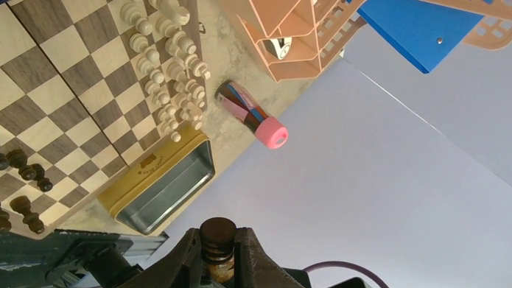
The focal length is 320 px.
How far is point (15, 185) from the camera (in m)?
0.299
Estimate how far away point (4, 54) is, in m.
0.207
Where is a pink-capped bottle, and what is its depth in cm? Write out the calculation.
Location: (234, 99)
Edge pixels: (221, 85), (283, 144)
Size in the image = sqrt((283 - 221)^2 + (144 - 85)^2) = 86 px
Actual size: about 13.7 cm
Depth = focal length * actual size / size in the image = 320 * 13.7 / 86 = 51.0 cm
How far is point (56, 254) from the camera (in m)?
0.497
